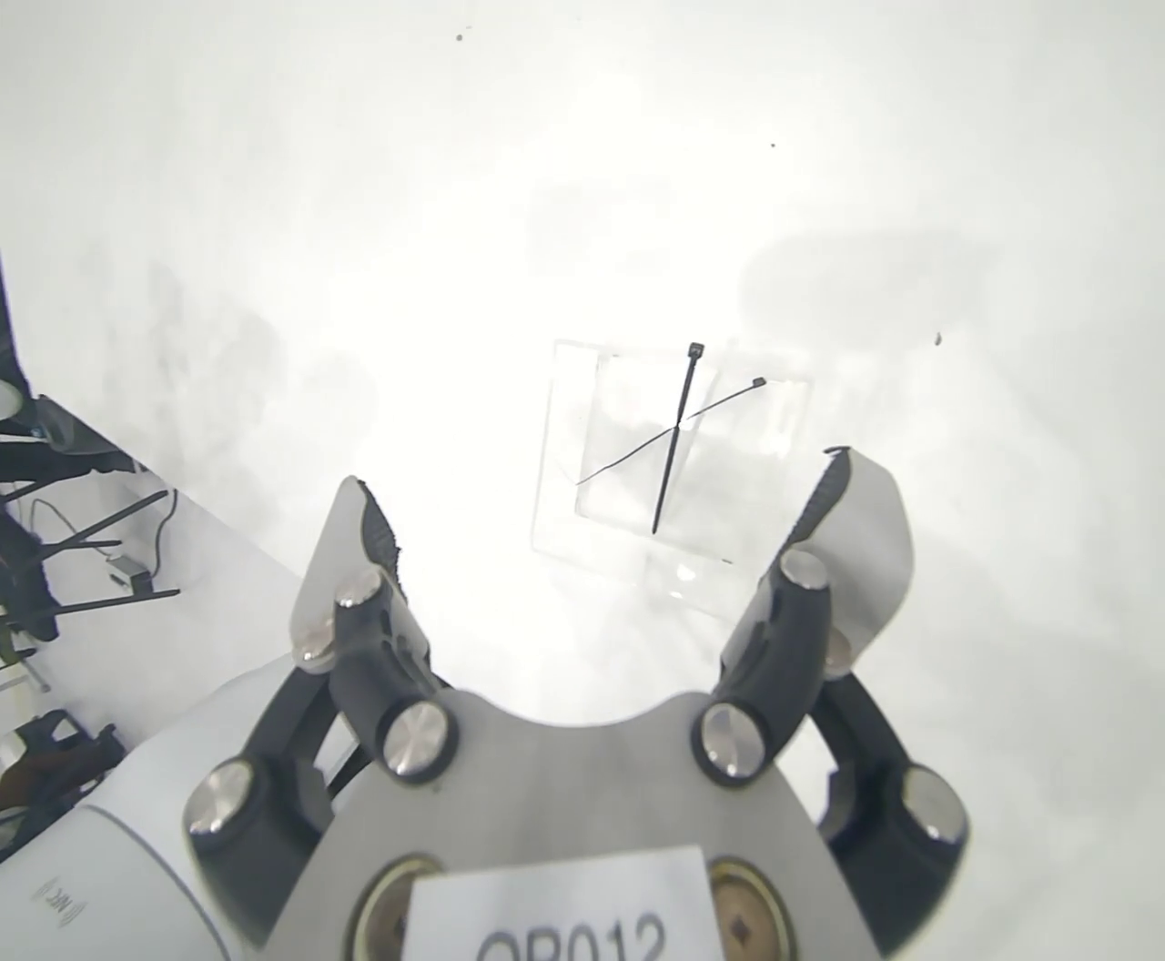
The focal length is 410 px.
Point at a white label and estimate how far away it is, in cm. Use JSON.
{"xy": [644, 905], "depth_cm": 4.3}
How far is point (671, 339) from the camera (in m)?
0.181
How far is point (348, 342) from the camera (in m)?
0.257
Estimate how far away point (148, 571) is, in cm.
205.3
